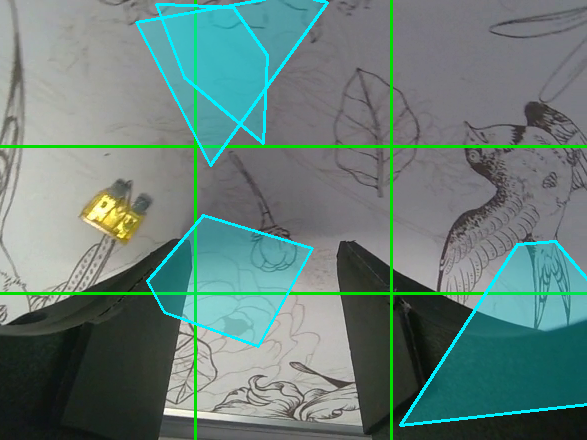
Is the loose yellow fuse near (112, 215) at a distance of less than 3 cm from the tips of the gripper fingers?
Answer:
no
